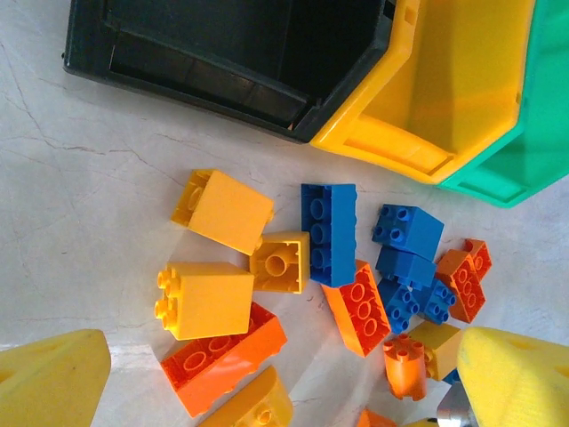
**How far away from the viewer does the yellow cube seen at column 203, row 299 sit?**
Depth: 16.9 centimeters.

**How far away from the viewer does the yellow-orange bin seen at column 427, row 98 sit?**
Depth: 26.6 centimeters.

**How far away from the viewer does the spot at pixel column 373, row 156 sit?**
Depth: 21.6 centimeters.

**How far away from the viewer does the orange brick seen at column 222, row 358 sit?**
Depth: 18.0 centimeters.

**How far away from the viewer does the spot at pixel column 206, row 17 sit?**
Depth: 18.6 centimeters.

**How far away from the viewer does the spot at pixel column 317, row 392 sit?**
Depth: 26.0 centimeters.

